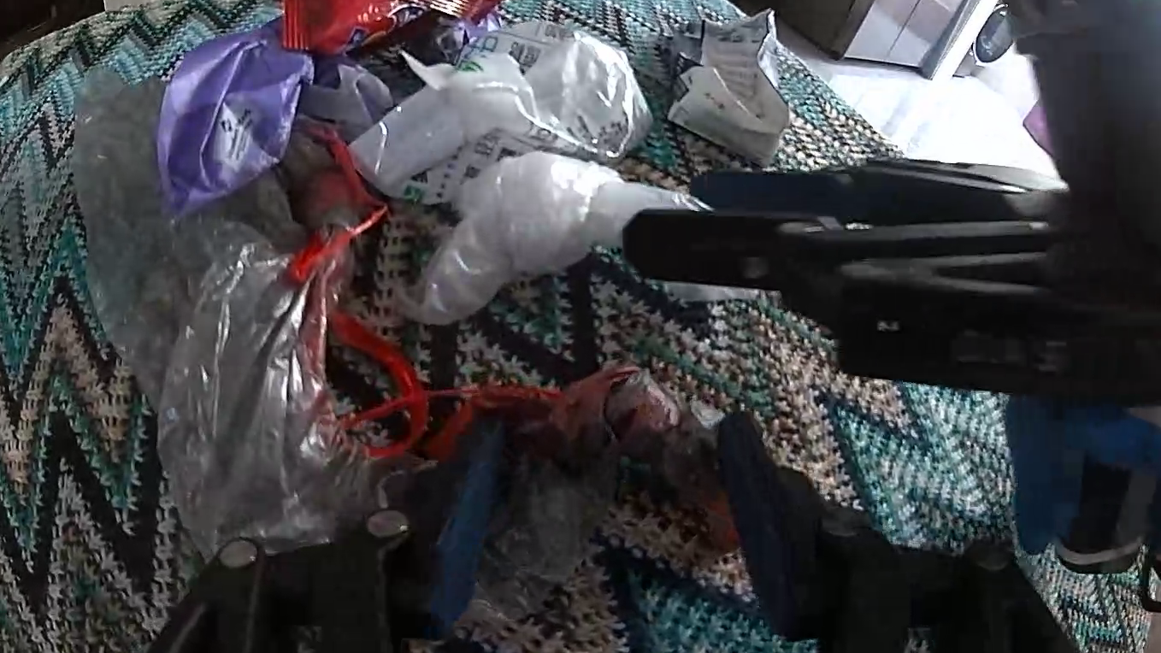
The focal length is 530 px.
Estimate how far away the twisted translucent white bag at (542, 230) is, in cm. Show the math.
True size: about 3.4 cm
Edges: (509, 157), (561, 272)
Apparent size = sqrt((561 - 509)^2 + (272 - 157)^2) = 126 px
Depth = focal length * true size / apparent size = 530 * 3.4 / 126 = 14.3 cm
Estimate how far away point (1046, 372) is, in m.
0.064
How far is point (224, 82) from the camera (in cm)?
10.3
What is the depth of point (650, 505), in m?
0.122
